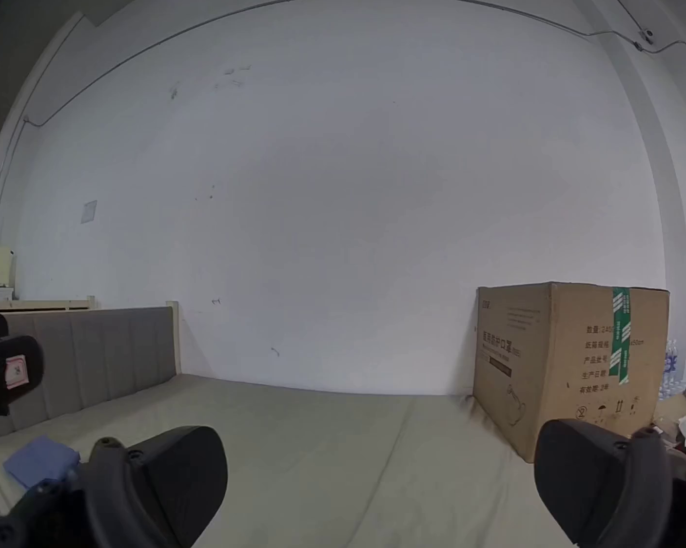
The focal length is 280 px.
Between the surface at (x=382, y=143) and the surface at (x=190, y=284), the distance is 121.4cm.
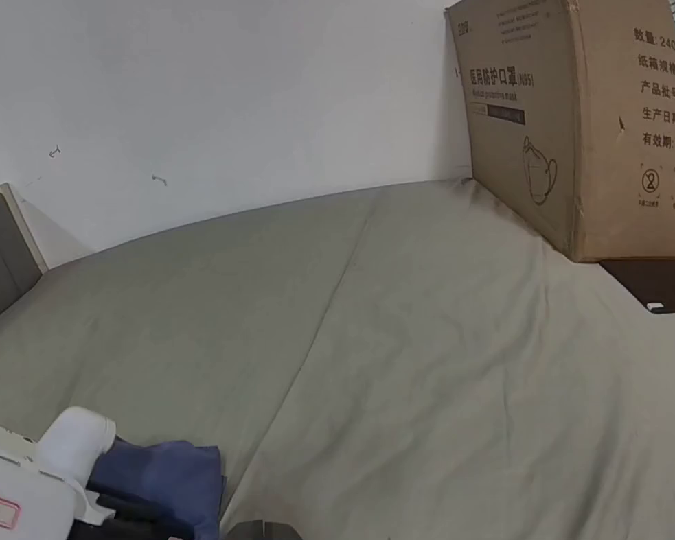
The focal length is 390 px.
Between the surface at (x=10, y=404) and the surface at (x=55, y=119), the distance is 100.8cm.
